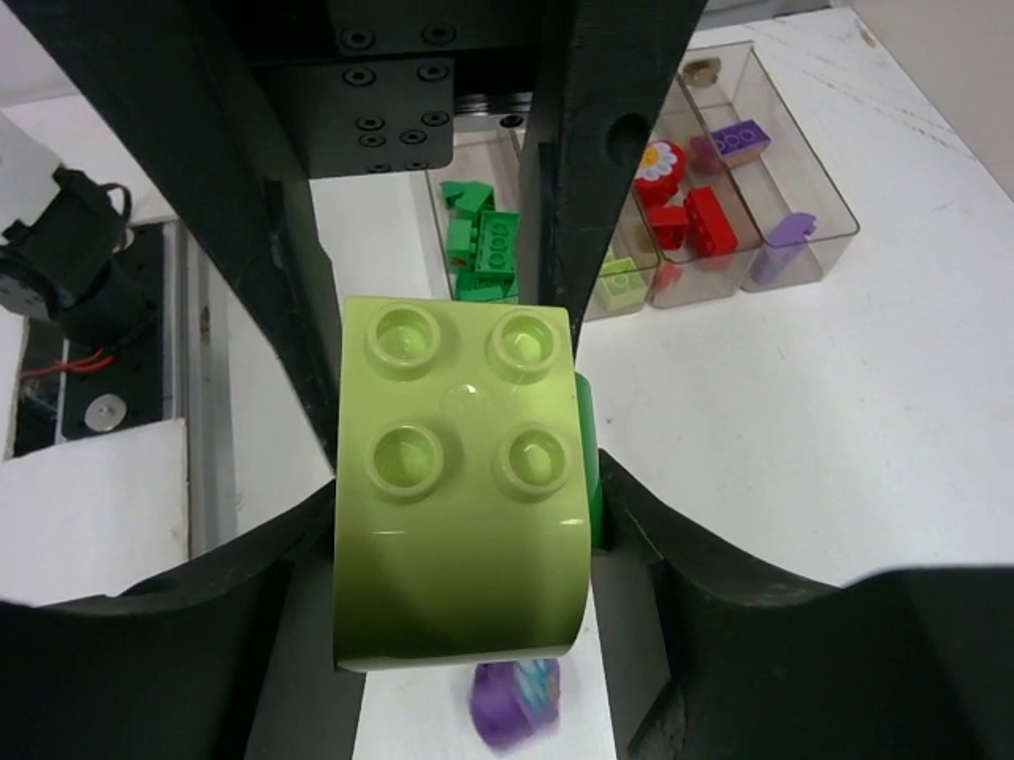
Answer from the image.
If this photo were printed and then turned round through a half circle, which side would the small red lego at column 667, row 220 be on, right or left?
Left.
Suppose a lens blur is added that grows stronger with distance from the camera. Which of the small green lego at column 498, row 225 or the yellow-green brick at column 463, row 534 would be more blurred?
The small green lego.
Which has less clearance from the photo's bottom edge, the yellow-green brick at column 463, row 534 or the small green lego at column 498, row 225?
The yellow-green brick.
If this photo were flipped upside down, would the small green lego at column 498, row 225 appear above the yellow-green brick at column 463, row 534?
No.
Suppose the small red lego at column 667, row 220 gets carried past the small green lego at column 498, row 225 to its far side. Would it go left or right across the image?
Left.
